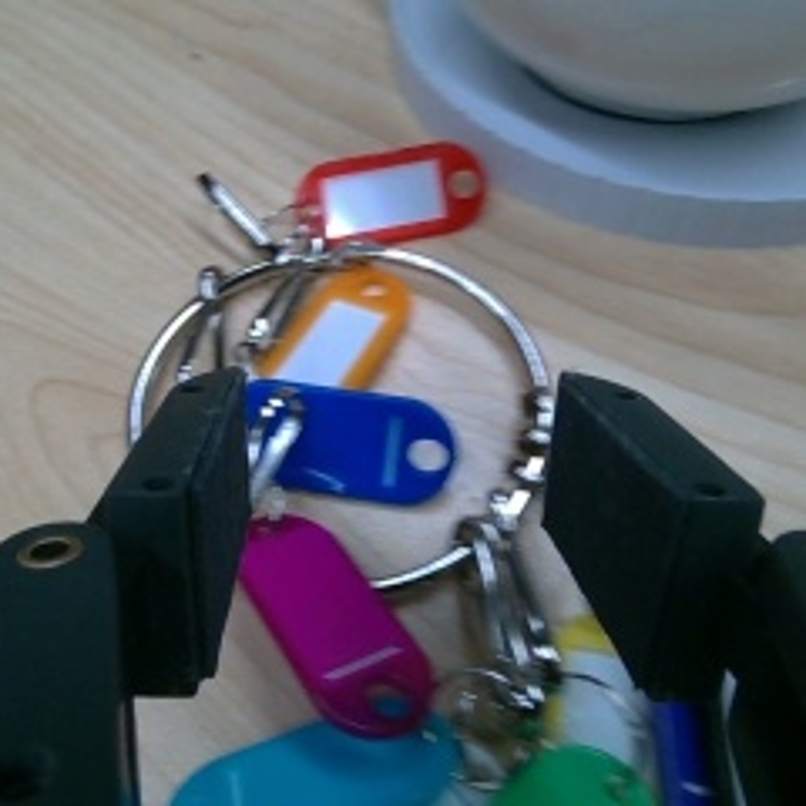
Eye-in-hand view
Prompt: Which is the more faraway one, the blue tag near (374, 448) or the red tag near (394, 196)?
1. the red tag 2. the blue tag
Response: 1

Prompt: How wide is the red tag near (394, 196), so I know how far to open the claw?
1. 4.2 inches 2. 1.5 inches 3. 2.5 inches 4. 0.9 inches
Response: 4

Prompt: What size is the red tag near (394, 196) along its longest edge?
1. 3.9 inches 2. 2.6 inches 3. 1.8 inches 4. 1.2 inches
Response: 3

